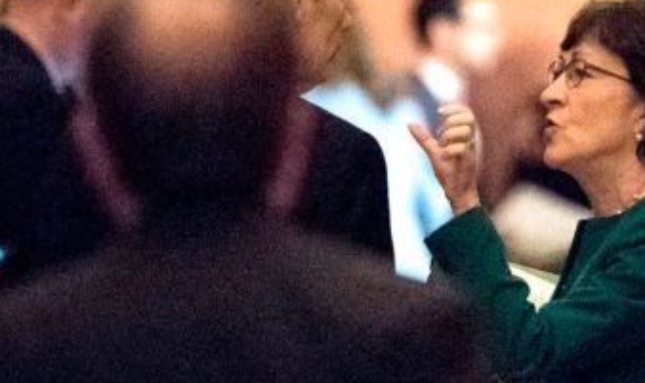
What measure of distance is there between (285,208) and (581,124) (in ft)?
9.48

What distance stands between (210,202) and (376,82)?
41.5 ft

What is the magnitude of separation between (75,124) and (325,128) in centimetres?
167

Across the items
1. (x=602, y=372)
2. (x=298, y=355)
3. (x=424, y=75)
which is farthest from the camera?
(x=424, y=75)

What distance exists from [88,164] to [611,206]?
2.89m

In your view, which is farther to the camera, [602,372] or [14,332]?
[602,372]

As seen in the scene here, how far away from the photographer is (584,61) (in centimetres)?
837

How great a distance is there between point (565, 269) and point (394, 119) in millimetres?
10435

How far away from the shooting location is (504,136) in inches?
780

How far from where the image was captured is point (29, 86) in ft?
40.0

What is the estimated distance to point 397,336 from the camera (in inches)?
202

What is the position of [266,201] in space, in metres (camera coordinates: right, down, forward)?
(-0.05, 0.01, 5.30)

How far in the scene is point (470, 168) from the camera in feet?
26.7

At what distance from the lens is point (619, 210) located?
832 centimetres

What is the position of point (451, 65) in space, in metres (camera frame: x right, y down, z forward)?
(0.55, -0.54, 23.79)

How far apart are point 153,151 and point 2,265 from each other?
360 cm

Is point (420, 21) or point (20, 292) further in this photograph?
point (420, 21)

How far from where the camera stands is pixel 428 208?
1315 cm

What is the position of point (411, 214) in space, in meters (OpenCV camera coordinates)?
(0.20, 0.05, 12.41)

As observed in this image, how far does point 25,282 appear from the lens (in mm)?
5490

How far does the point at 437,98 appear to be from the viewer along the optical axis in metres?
22.9

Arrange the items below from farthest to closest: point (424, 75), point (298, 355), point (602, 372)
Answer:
point (424, 75), point (602, 372), point (298, 355)

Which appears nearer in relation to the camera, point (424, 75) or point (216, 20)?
point (216, 20)
